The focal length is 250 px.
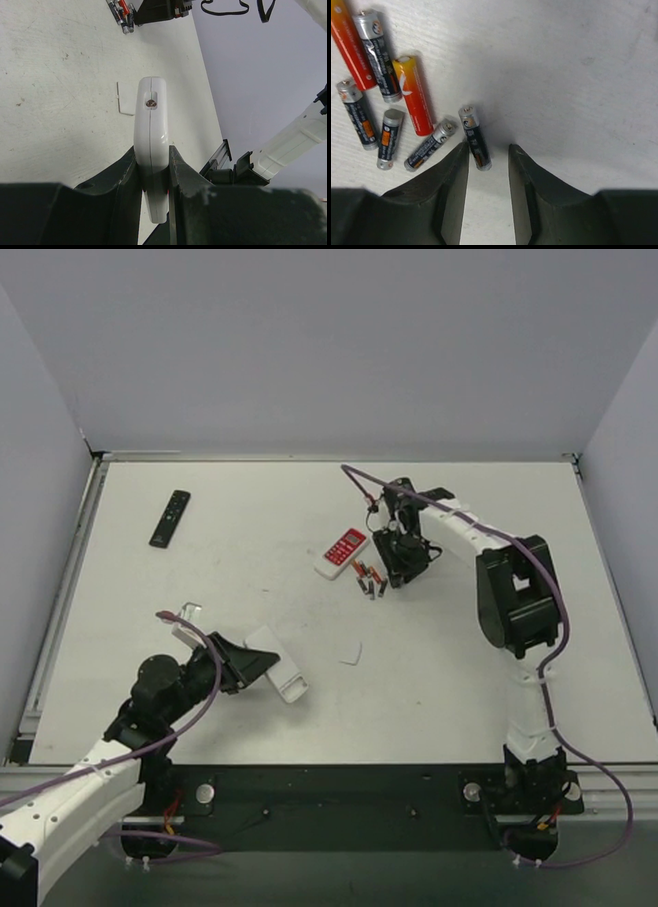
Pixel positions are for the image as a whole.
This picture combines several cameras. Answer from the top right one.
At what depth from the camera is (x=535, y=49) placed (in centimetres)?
11.3

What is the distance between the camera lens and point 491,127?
0.463ft

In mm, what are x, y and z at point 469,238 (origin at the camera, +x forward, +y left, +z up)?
(213, 22, -101)

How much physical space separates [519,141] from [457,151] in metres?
0.04

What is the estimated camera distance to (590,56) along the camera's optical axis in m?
0.11

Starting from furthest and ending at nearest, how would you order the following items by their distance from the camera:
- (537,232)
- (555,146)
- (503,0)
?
(555,146) → (503,0) → (537,232)

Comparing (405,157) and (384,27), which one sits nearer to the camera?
(384,27)

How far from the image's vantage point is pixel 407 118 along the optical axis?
13.7cm

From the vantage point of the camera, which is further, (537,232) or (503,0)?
(503,0)

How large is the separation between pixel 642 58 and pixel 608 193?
0.341 feet

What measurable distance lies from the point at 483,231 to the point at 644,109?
0.15 m

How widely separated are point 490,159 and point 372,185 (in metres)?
0.09

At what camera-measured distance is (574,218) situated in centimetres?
4.3

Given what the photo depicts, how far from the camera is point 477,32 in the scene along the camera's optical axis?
0.358ft

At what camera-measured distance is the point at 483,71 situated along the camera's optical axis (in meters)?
0.12

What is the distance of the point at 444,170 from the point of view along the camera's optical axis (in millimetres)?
98

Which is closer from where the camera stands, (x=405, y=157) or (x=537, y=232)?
(x=537, y=232)

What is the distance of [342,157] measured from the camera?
6.27 inches

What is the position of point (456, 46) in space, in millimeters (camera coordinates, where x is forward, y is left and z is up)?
(114, 18, 35)

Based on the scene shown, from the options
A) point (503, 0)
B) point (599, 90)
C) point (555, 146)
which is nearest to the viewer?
point (503, 0)

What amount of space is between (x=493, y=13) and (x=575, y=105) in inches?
2.49

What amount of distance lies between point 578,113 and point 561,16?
53 mm

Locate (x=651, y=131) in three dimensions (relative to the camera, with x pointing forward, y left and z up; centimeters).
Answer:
(13.9, -8.9, -0.5)
